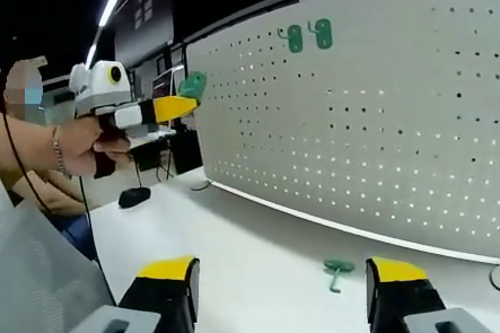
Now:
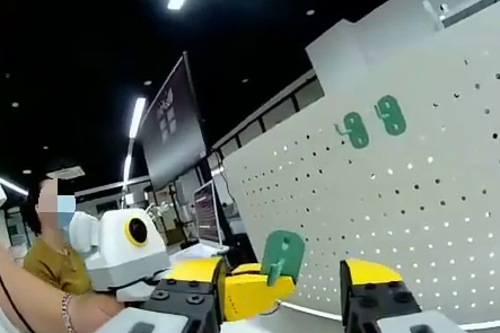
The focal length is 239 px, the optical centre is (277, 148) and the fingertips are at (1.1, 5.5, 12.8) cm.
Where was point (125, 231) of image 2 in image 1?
[108, 74]
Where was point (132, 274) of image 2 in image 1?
[108, 100]
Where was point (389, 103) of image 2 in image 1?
[324, 24]
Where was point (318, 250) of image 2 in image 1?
[250, 135]
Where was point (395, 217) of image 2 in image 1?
[320, 127]
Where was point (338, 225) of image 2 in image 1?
[268, 119]
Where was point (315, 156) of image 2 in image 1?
[260, 52]
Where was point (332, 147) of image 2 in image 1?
[274, 47]
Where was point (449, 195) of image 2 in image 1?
[370, 124]
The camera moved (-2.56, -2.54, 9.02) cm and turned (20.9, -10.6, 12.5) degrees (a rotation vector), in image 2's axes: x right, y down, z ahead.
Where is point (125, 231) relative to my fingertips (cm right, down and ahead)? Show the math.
Match in image 1: (108, 74)
Lens distortion: too large to triangulate
Depth ≈ 16.0 cm
Right of the camera ≈ -12.6 cm
Down from the camera ≈ 6.9 cm
From the fingertips = (right, down, depth) − fingertips = (-12.6, 6.9, 16.0) − (1.1, 5.5, 12.8) = (-13.7, 1.4, 3.2) cm
Between the fingers? no
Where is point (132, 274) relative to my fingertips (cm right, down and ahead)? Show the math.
Match in image 1: (108, 100)
Lens distortion: too large to triangulate
Depth ≈ 14.6 cm
Right of the camera ≈ -11.6 cm
Down from the camera ≈ 10.2 cm
From the fingertips = (right, down, depth) − fingertips = (-11.6, 10.2, 14.6) − (1.1, 5.5, 12.8) = (-12.7, 4.7, 1.8) cm
Between the fingers? no
